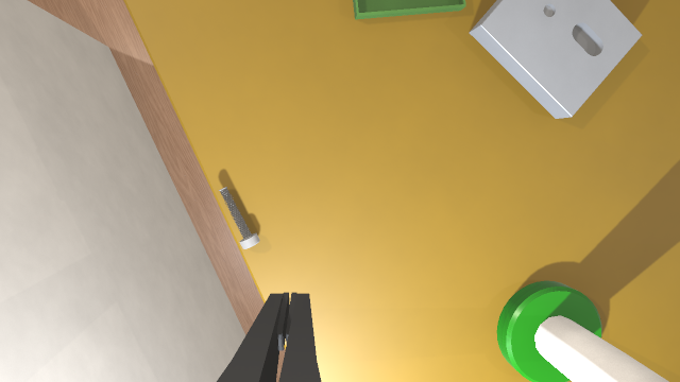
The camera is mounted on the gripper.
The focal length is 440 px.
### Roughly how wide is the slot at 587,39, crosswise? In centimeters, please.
roughly 1.6 centimeters

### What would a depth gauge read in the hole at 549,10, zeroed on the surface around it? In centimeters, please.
roughly 0.4 centimeters

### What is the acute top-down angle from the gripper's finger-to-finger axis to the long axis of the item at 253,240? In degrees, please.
roughly 65°

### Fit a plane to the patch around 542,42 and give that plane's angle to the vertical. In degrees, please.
roughly 90°

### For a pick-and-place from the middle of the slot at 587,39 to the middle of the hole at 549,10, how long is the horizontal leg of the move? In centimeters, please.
roughly 4.1 centimeters

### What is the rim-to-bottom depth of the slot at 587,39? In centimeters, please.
roughly 0.9 centimeters

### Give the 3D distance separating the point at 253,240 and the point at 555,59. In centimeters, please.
roughly 28.4 centimeters

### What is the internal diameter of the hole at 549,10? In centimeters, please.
roughly 1.0 centimeters

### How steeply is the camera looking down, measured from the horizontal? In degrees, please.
roughly 81°

